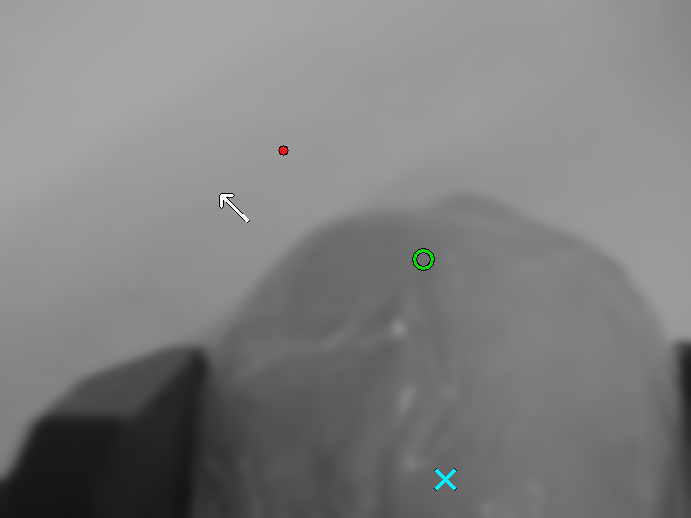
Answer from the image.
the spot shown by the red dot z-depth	0.16 meters
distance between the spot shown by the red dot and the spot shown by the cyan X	0.09 meters
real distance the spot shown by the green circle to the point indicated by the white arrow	0.07 meters
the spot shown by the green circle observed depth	0.09 meters
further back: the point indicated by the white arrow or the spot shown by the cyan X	the point indicated by the white arrow
